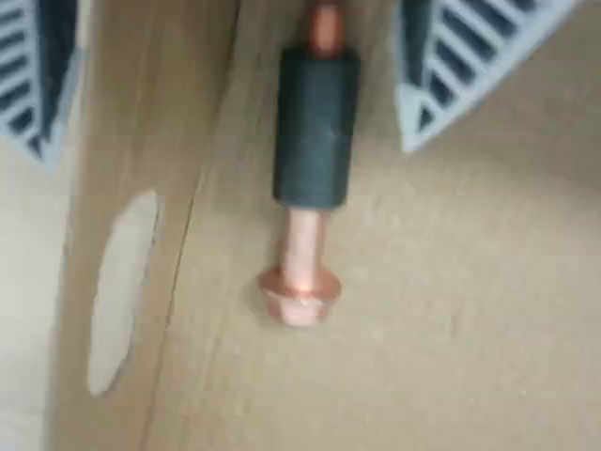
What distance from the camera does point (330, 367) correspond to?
0.523ft

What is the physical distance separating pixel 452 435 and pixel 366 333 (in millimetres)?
48

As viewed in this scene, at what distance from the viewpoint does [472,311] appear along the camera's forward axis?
0.14m

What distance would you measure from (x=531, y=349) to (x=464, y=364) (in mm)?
22

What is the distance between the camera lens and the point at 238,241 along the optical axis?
15.8 centimetres

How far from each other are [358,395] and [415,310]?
1.56 inches

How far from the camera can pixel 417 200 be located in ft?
0.46

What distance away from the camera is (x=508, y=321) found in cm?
14.2

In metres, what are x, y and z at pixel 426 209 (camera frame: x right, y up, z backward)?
(0.043, 0.003, -0.141)

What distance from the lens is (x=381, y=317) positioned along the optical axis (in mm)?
151

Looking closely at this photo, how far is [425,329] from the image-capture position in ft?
0.49

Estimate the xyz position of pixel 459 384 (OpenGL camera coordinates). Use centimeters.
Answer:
(5.8, -5.8, -15.0)

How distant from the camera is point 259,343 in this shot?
0.16 meters

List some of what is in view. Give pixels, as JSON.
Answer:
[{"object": "black sleeve", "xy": [315, 132]}]

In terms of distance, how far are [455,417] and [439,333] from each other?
32mm
